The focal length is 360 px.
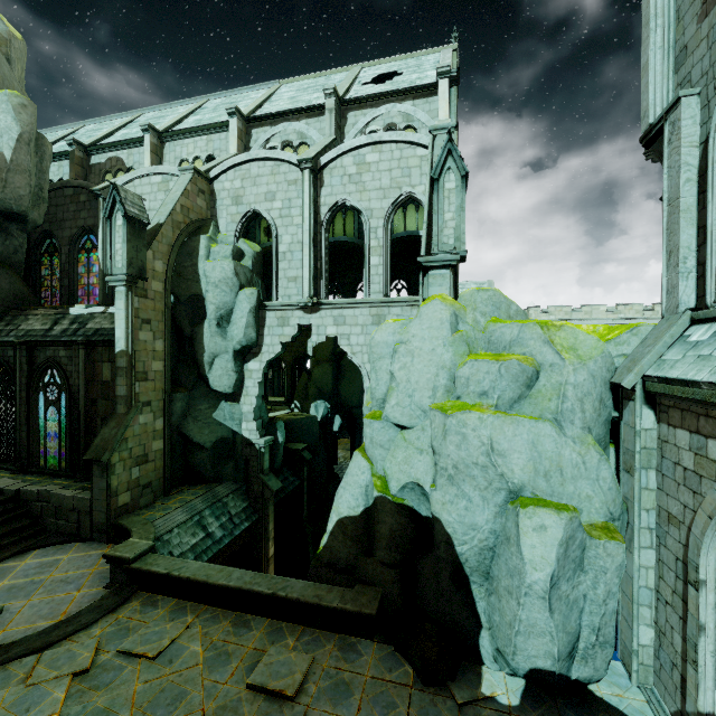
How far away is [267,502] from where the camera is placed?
17094 millimetres

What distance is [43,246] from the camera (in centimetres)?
2108

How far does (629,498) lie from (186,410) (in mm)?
15804

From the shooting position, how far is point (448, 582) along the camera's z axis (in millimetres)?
8211

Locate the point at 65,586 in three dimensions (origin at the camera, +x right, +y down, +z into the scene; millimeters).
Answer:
(-8510, 6655, 10414)

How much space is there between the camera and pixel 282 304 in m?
16.5

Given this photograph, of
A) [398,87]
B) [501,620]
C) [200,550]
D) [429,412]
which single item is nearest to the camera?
[501,620]

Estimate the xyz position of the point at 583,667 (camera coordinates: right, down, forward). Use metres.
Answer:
(4.25, 5.84, 6.75)

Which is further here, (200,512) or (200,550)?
(200,512)

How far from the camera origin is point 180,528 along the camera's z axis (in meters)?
13.4

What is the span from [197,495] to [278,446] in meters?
4.42

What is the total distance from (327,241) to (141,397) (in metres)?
10.2

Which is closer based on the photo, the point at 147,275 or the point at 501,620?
the point at 501,620

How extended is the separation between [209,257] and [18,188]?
9181mm

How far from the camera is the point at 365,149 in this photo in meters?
15.9

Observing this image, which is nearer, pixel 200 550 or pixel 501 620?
pixel 501 620

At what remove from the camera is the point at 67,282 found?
2027 cm

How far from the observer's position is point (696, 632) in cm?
577

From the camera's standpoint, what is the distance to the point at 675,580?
254 inches

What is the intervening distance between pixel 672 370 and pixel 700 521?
245 cm

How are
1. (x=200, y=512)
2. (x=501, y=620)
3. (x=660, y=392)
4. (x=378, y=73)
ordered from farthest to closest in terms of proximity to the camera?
(x=378, y=73) → (x=200, y=512) → (x=501, y=620) → (x=660, y=392)

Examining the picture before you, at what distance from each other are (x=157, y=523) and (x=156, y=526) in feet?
0.41

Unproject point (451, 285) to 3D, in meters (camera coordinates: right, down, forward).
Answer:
(2.67, -2.07, 10.25)
